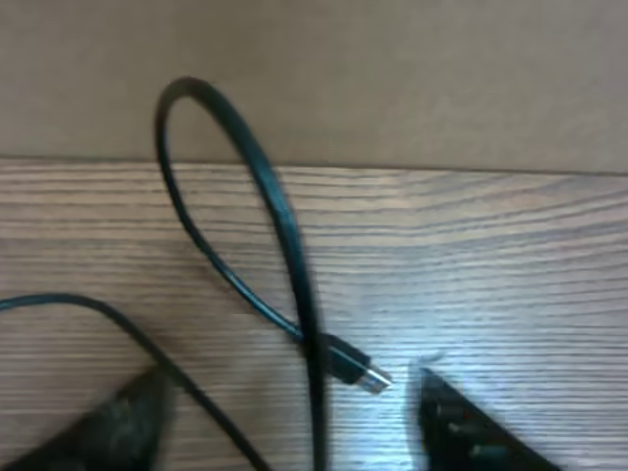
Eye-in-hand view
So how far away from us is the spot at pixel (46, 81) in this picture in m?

0.185

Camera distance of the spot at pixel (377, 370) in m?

0.208

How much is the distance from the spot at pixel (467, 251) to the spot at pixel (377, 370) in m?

0.080

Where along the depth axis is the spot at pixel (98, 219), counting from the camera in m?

0.228

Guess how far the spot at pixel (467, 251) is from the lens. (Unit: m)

0.231

